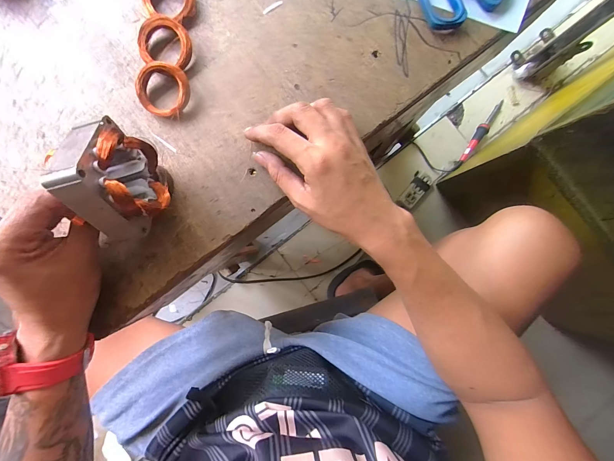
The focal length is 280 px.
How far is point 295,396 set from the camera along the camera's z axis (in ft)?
1.051

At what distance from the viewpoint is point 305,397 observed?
320 mm

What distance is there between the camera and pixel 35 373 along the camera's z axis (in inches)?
9.13

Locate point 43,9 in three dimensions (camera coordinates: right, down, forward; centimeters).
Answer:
(-27.3, -22.8, 28.7)

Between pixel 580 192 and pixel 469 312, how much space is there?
340 millimetres

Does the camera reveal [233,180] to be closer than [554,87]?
Yes

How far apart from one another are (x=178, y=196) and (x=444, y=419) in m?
0.429

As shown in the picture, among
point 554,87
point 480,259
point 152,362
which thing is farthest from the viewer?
point 554,87

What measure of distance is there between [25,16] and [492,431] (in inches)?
24.13

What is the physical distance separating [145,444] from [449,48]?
2.087 ft

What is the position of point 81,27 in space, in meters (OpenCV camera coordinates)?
(-0.232, -0.209, 0.285)

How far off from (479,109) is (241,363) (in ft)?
2.963

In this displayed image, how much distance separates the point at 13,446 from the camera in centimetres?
23.3

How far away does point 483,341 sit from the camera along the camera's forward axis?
0.856ft

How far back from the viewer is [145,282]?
28.0 centimetres

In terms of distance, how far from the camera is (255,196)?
0.285 metres

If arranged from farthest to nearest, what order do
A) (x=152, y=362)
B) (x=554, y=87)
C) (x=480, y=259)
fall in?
(x=554, y=87) > (x=152, y=362) > (x=480, y=259)

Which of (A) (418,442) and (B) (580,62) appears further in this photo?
(B) (580,62)

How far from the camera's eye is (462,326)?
262 millimetres

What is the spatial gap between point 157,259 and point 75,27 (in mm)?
255

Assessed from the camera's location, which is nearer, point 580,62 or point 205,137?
point 205,137

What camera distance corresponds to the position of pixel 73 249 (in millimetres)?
229

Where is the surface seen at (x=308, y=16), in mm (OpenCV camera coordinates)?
(2, -224, 291)
